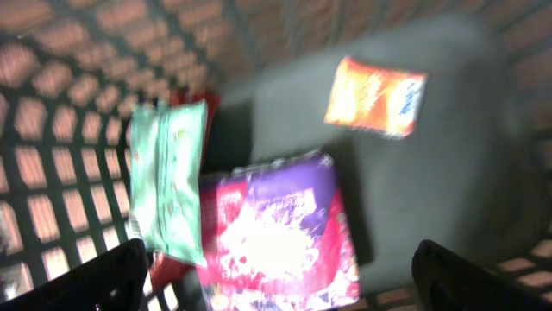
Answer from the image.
Measured from the gripper fingertips, where does the mint-green sachet sit? Use centimeters and the camera axes x right, y down, z forward, and give x, y, z.
[-9.2, -5.7, 14.1]

In centimeters, how far is the pink-and-purple packet from the fingertips along x, y and z, given camera axes x right, y down, z forward? Positive values mean it lies in that axis's positive direction from the fingertips.
[0.2, 4.1, 12.7]

